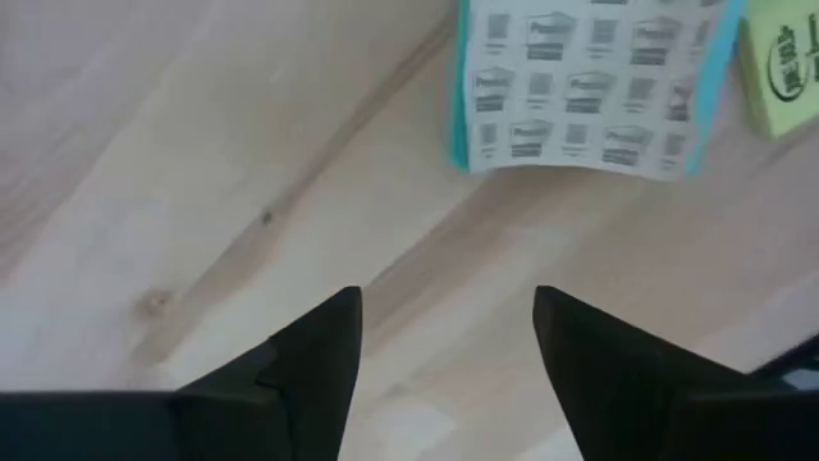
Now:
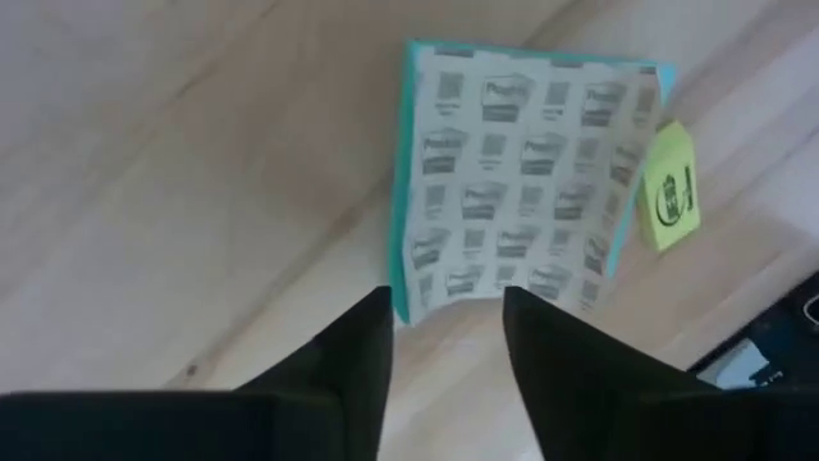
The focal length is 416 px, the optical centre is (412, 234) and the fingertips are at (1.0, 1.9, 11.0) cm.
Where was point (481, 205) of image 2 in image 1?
[548, 43]
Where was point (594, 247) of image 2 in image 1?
[679, 94]
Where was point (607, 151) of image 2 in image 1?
out of view
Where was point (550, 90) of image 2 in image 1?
out of view
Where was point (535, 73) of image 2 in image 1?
out of view
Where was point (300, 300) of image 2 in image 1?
[365, 150]
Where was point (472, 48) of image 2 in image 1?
out of view
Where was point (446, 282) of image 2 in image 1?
[510, 138]
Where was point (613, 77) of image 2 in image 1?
out of view
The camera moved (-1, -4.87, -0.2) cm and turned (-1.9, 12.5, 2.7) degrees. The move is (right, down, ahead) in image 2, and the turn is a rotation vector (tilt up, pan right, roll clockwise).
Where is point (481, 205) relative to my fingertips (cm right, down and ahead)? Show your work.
Same point in image 1: (548, 43)
Lens distortion: small
Corrected for the turn = (548, 43) rotated by (1.9, -12.5, -2.7) degrees = (445, 31)
Disparity in y = 31 − 205 = -174 px
Pixels from centre = 31 − 234 = -203 px
Depth = (focal length × move down − pixels from centre × move ahead) ÷ disparity = (416 × (-4.87) − (-203) × (-0.2)) ÷ (-174) = (-2025.92 − 40.6) ÷ (-174) = -2066.52 ÷ (-174) = 11.9 cm
Right of the camera = (x − centre x) × depth ÷ focal length = (481 − 412) × 11.9 ÷ 416 = 2.0 cm
Down from the camera = (y − centre y) × depth ÷ focal length = (205 − 234) × 11.9 ÷ 416 = -0.8 cm
Offset = (right, down, depth) − fingertips = (2.0, -0.8, 11.9) − (1.0, 1.9, 11.0) = (1.0, -2.7, 0.9) cm
Between the fingers? no
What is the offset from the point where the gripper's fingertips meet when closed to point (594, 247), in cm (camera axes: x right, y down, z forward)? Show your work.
Same point in image 1: (679, 94)
Lens distortion: small
Corrected for the turn = (679, 94) rotated by (1.9, -12.5, -2.7) degrees = (561, 84)
Disparity in y = 84 − 247 = -163 px
Pixels from centre = 84 − 234 = -150 px
Depth = (focal length × move down − pixels from centre × move ahead) ÷ disparity = (416 × (-4.87) − (-150) × (-0.2)) ÷ (-163) = (-2025.92 − 30) ÷ (-163) = -2055.92 ÷ (-163) = 12.6 cm
Right of the camera = (x − centre x) × depth ÷ focal length = (594 − 412) × 12.6 ÷ 416 = 5.5 cm
Down from the camera = (y − centre y) × depth ÷ focal length = (247 − 234) × 12.6 ÷ 416 = 0.4 cm
Offset = (right, down, depth) − fingertips = (5.5, 0.4, 12.6) − (1.0, 1.9, 11.0) = (4.5, -1.5, 1.6) cm
Between the fingers? no
